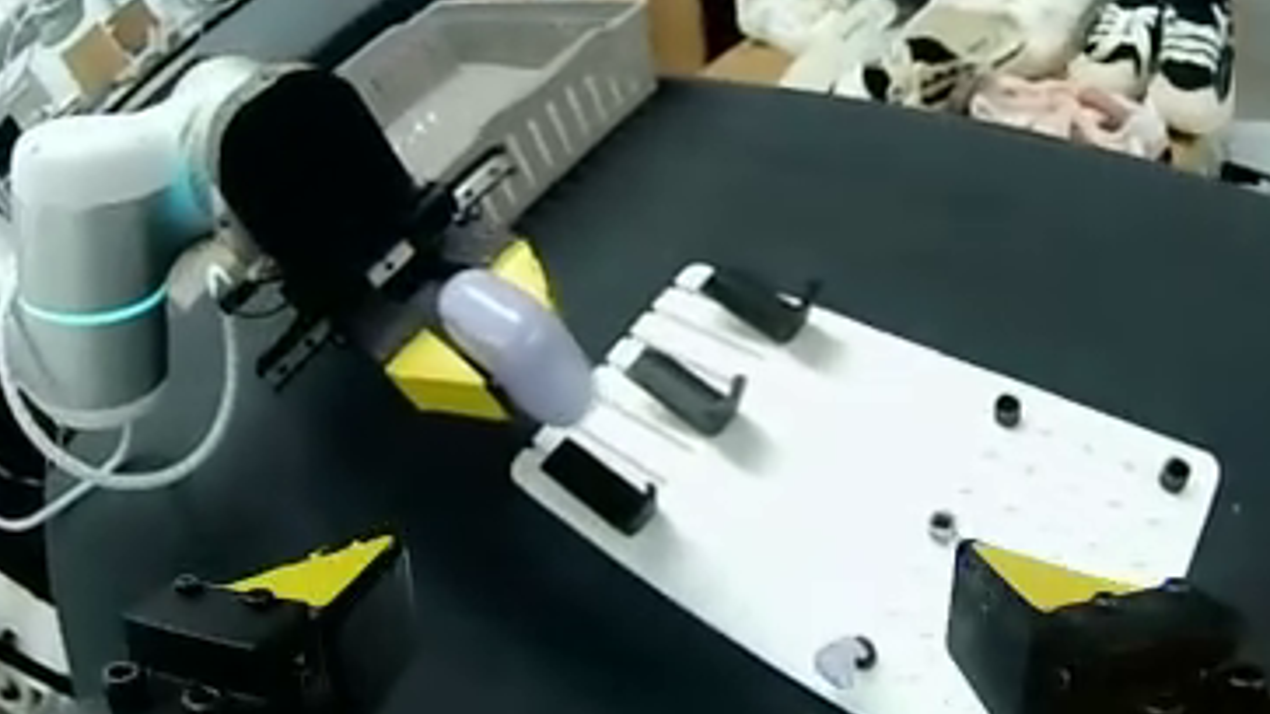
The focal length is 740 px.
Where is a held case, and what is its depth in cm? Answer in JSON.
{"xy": [509, 341], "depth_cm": 20.0}
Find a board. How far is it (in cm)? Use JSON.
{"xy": [911, 488], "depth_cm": 28.9}
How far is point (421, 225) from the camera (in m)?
0.275
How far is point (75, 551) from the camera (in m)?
0.441
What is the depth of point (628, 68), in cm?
57.1
